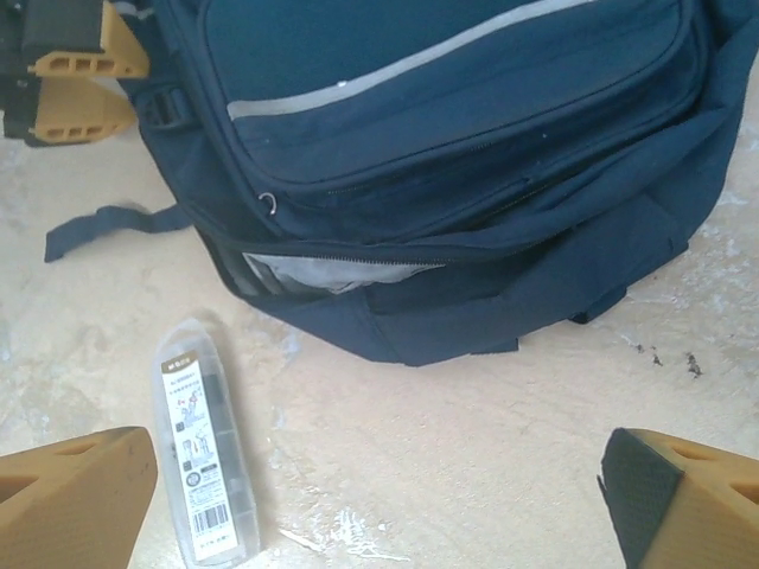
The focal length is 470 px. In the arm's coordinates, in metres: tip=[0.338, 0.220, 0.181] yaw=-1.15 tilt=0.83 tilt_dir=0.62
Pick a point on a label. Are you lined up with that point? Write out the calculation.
Label: at (204, 451)
Going straight down, the gripper lands at: (448, 450)
Offset right in the picture ≈ -0.133 m
Offset up in the picture ≈ -0.002 m
Picture right, in the arm's axes = (cos(yaw), sin(yaw)) = (cos(-1.15), sin(-1.15)) = (0.408, -0.913)
Picture up, in the arm's axes = (-sin(yaw), cos(yaw)) = (0.913, 0.408)
Move = offset right × picture right + offset up × picture up = -0.133 × (0.408, -0.913) + (-0.002) × (0.913, 0.408) = (-0.056, 0.121) m
Target = tip + move = (0.338, 0.220) + (-0.056, 0.121) = (0.282, 0.341) m
Distance to move = √((-0.056)² + 0.121²) = 0.133 m
Lined up (within 0.02 m)? 0.133 ≥ 0.02, so no
